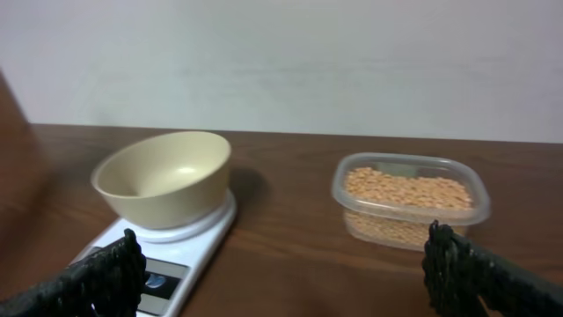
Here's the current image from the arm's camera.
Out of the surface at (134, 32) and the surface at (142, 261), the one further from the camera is the surface at (134, 32).
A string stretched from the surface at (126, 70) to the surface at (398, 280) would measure 28.0 inches.
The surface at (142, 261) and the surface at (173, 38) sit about 24.4 inches from each other.
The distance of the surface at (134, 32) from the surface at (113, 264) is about 27.0 inches.
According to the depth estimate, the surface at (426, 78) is 20.6 inches from the camera.
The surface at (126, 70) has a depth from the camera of 26.9 inches.
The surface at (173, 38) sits 24.1 inches from the camera.
